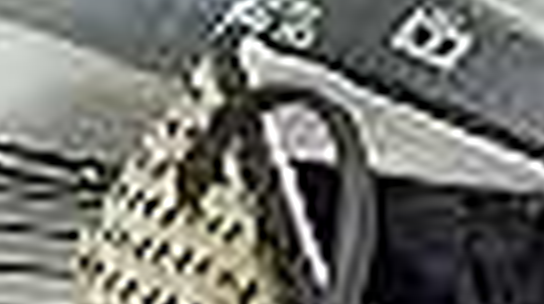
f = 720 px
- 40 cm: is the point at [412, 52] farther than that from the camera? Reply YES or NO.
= YES
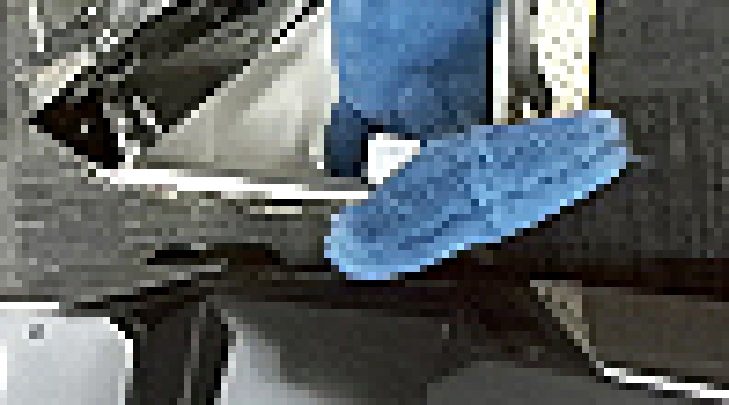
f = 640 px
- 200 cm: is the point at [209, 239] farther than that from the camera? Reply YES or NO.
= NO
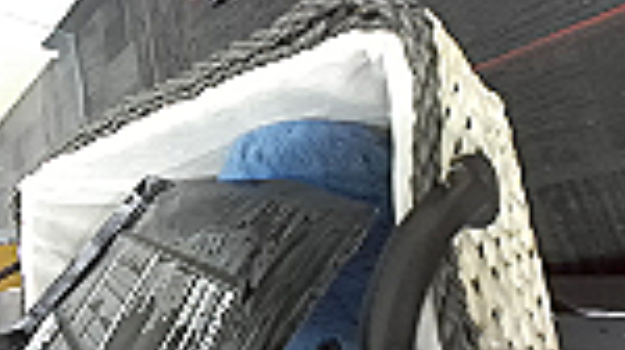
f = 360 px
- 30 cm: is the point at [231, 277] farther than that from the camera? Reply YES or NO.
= NO
